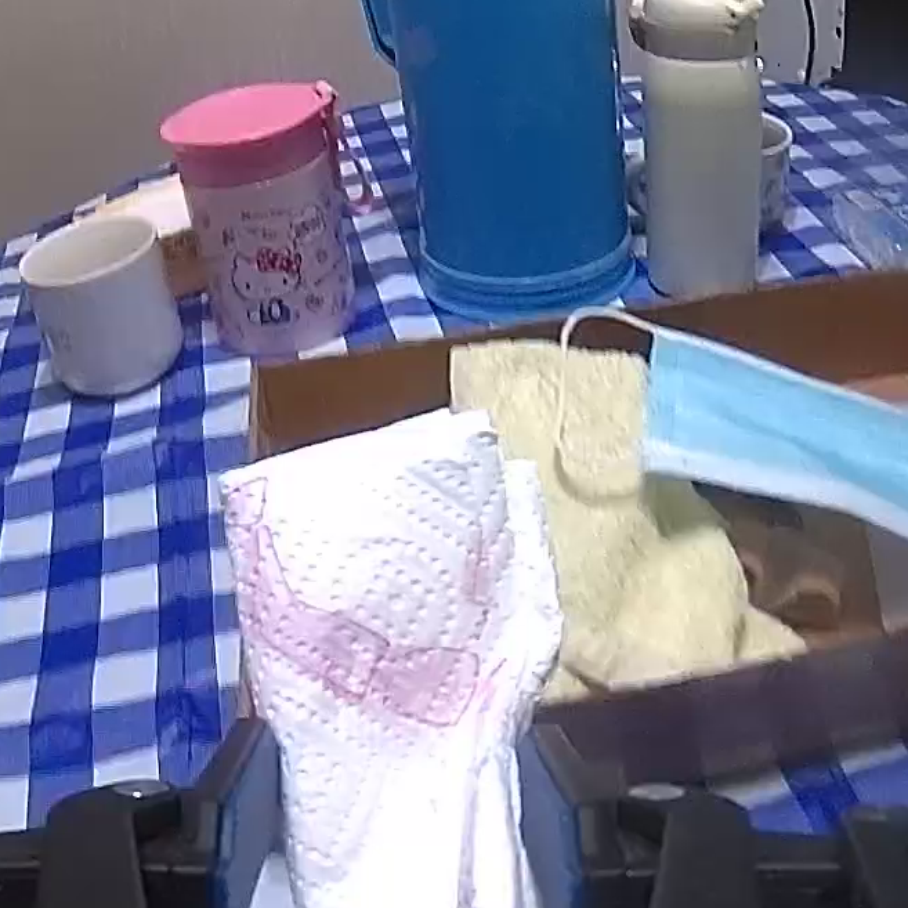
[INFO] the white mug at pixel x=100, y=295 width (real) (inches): 3
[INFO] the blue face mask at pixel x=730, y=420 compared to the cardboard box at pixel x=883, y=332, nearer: blue face mask
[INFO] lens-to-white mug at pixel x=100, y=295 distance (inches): 21
